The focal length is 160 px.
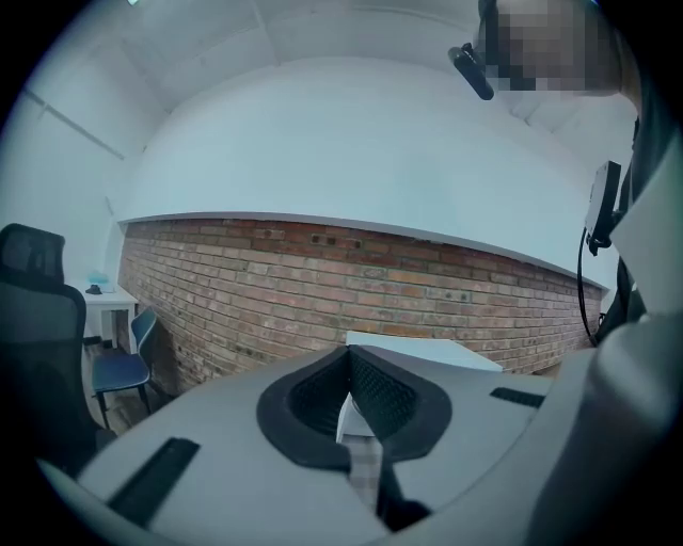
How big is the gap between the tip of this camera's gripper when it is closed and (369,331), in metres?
0.60

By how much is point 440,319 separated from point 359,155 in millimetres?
821

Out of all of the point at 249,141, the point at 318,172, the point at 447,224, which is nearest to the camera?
the point at 447,224

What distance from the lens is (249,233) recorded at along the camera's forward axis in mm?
756

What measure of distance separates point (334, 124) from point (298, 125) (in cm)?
19.5

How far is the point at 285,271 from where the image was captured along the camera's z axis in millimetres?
720

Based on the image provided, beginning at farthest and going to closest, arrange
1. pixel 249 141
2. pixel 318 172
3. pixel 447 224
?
1. pixel 249 141
2. pixel 318 172
3. pixel 447 224

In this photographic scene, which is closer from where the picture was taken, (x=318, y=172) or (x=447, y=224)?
(x=447, y=224)

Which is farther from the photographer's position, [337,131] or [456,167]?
[337,131]

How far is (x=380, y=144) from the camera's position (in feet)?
2.02

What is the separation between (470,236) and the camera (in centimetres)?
55.3

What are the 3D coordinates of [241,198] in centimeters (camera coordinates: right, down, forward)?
(-46.1, -32.8, 62.5)

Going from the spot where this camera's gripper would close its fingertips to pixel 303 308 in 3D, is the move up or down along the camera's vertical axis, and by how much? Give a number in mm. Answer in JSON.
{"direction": "down", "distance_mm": 115}

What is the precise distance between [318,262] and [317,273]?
0.05 m

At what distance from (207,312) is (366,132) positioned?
124.2 centimetres

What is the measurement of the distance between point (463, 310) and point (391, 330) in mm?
373

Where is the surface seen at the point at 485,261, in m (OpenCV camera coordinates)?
(0.730, -0.048, 0.674)

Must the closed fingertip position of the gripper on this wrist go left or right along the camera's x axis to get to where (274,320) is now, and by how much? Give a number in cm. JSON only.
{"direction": "left", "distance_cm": 32.4}

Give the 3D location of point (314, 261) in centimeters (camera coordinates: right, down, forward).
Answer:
(-13.1, -4.2, 71.8)

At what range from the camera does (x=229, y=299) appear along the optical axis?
2.361 ft

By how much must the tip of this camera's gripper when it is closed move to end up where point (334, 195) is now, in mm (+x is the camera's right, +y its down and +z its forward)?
(-42, -350, 488)

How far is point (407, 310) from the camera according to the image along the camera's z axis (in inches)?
26.38

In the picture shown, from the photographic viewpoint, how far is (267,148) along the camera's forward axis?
0.65 m

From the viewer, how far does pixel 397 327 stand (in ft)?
2.17

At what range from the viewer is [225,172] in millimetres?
655

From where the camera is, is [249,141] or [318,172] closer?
[318,172]

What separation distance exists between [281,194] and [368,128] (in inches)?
21.24
